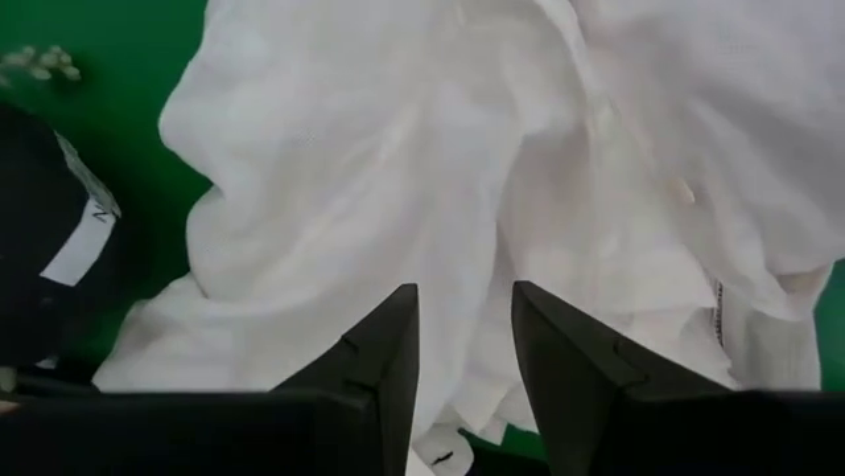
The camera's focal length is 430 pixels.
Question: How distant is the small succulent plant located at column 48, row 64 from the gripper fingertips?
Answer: Something like 214 mm.

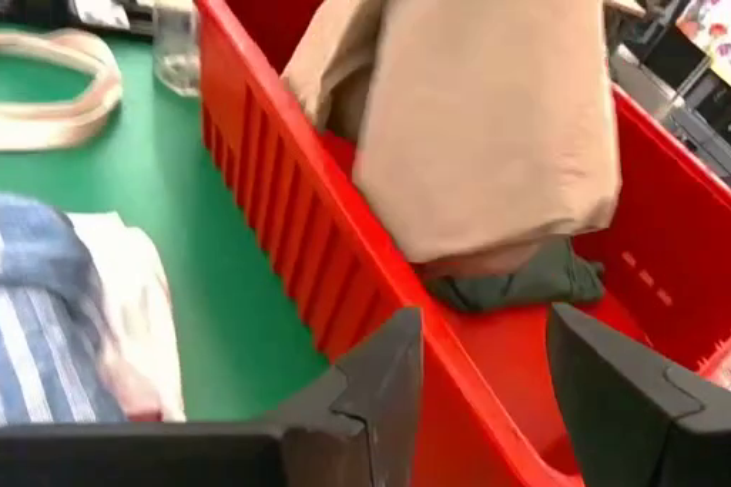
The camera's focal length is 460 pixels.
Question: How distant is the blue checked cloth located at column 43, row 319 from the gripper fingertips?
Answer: Something like 279 mm.

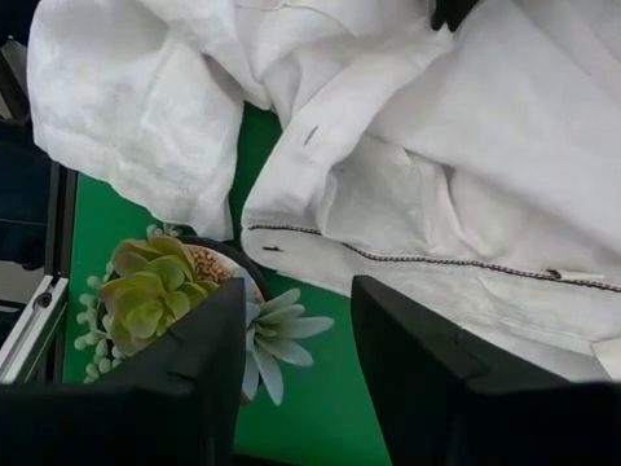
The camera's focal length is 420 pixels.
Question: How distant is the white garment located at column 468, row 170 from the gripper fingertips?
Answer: Something like 169 mm.

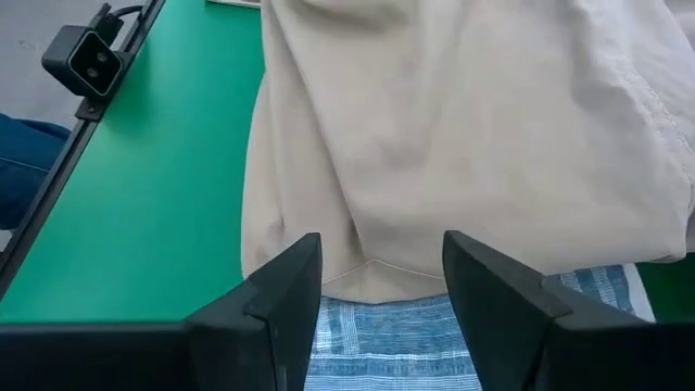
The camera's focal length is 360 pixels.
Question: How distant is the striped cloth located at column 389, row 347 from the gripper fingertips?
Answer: Something like 109 mm.

